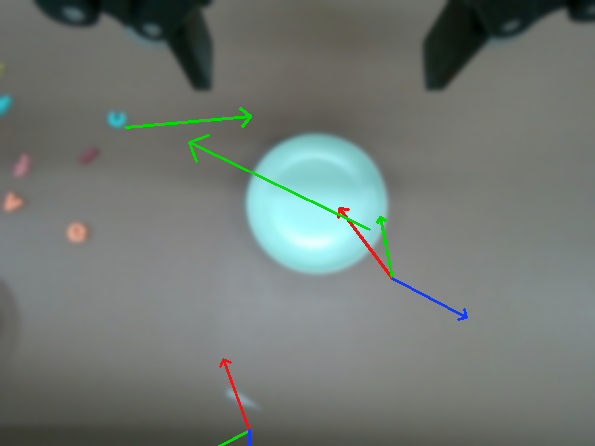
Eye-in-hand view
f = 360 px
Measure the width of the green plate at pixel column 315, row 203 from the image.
0.197 m.
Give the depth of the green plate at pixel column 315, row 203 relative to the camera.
0.526 m.
